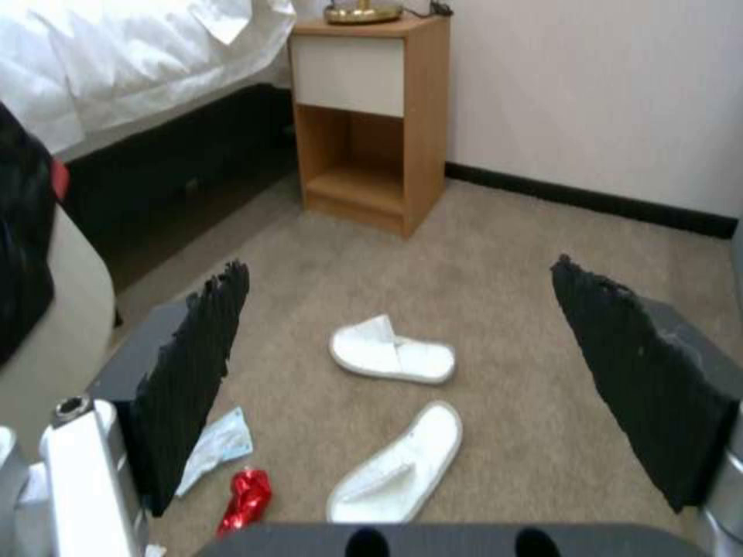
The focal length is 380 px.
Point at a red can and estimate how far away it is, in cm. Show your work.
Location: (246, 499)
Opposite edges: (229, 499), (265, 510)
Size in pixels = √((265 − 229)² + (510 − 499)²) = 38 px
True size ≈ 5.8 cm
Distance = focal length × true size / size in pixels = 380 × 5.8 / 38 = 58.0 cm
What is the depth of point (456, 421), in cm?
67.3
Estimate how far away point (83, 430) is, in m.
0.065
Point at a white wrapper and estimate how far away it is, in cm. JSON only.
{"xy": [217, 444], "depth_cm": 68.0}
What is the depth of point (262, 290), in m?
1.008
